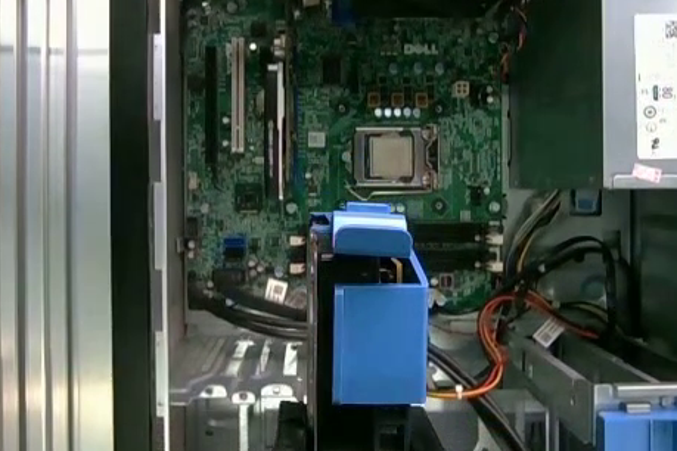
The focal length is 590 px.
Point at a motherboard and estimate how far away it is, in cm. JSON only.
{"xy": [322, 108], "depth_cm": 44.8}
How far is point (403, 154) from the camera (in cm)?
44.4
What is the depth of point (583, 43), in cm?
33.4
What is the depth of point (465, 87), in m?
0.440
